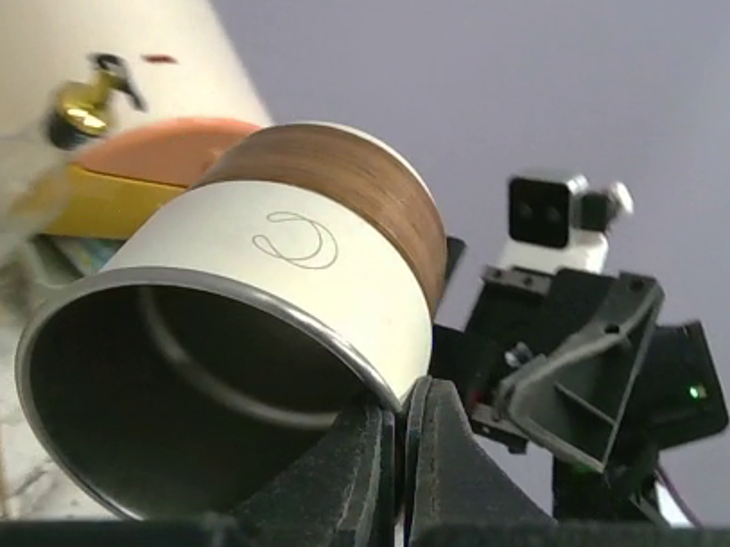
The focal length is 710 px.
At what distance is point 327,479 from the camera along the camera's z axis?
0.293 ft

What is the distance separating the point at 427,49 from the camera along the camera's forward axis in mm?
820

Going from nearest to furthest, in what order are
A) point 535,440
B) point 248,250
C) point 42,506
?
point 248,250
point 535,440
point 42,506

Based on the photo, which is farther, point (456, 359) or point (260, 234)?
point (456, 359)

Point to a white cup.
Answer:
(266, 318)

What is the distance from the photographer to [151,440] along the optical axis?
16.3 cm

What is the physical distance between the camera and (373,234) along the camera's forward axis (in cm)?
14.8

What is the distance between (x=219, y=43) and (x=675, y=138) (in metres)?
0.467

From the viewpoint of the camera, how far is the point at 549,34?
760 mm

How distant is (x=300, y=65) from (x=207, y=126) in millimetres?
356

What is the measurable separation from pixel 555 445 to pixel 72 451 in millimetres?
214

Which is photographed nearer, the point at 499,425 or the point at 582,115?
the point at 499,425

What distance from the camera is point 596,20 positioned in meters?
0.737

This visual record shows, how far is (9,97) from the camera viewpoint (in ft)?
1.891

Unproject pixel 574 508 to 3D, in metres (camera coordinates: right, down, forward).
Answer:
(0.133, 0.149, 0.429)

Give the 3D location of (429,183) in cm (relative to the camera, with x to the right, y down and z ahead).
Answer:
(7.9, -10.7, 84.8)

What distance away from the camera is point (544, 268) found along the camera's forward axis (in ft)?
1.317

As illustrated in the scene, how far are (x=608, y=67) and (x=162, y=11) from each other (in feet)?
1.470
